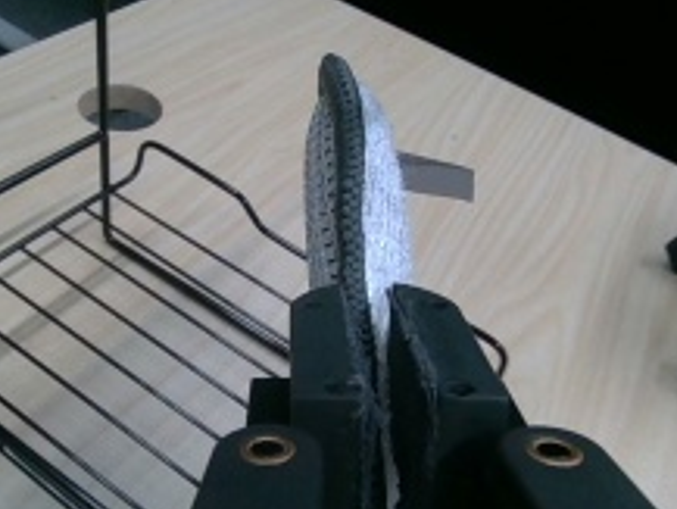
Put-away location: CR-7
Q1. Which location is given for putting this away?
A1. CR-7

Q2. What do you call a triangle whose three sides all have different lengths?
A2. It is called a scalene triangle.

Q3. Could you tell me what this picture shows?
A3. A black gripper holds a grey and white fabric-like item upright over a light wood table, with a black wire rack on the left.

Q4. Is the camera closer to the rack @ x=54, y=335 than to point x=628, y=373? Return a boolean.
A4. true

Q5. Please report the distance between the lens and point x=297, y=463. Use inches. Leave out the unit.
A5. 2.7

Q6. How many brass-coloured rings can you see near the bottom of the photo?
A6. Two brass-coloured rings

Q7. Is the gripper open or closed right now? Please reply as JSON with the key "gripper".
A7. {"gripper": "closed"}

